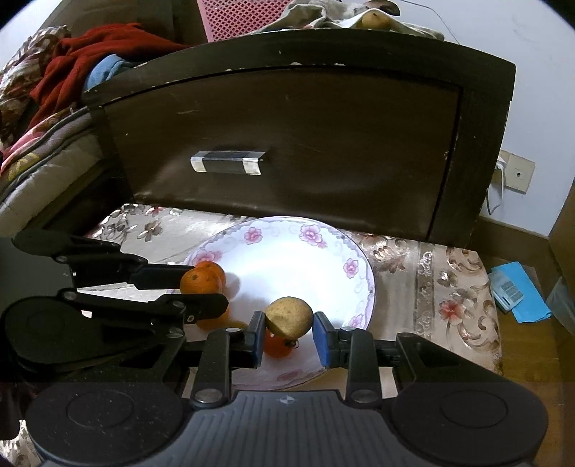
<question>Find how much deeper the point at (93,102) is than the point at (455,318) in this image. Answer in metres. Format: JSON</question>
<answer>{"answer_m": 0.078}</answer>
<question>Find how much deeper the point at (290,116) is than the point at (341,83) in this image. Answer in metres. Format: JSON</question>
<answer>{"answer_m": 0.038}</answer>
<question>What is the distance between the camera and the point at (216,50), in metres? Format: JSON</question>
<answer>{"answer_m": 0.195}</answer>
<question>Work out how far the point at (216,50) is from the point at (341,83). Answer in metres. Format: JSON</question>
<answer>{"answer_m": 0.126}</answer>
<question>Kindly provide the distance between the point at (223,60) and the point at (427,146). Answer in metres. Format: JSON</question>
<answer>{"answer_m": 0.206}</answer>
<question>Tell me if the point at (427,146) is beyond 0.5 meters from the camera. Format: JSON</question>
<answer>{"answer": false}</answer>
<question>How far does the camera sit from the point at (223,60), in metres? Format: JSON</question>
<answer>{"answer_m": 0.201}</answer>
